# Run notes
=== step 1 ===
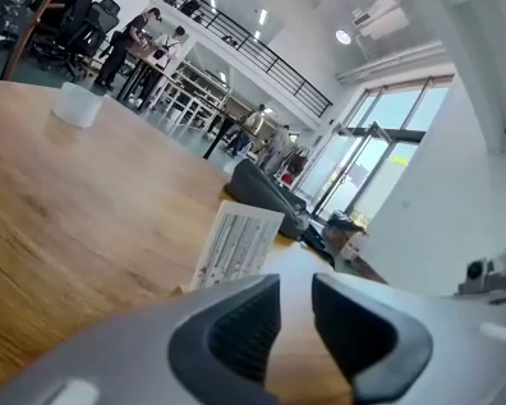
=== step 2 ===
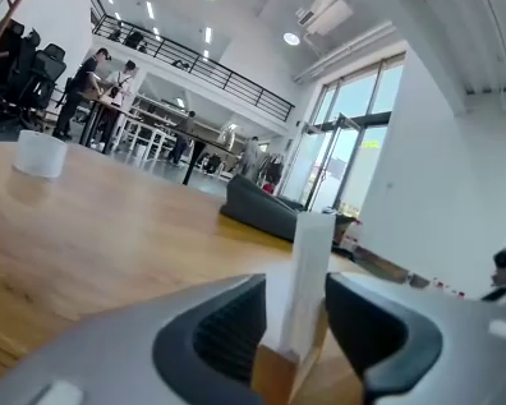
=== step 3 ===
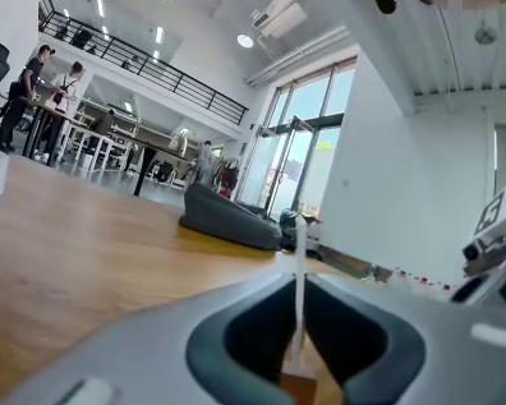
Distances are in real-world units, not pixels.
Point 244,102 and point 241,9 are 296 centimetres apart.
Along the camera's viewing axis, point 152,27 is 446 centimetres out.
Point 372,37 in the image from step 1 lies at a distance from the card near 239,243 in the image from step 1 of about 628 centimetres.
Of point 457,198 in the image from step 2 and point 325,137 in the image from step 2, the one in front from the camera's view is point 457,198 in the image from step 2.
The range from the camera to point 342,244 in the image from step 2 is 273 centimetres.
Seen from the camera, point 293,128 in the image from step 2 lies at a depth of 576 centimetres.
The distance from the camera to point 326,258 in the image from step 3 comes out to 275 centimetres.
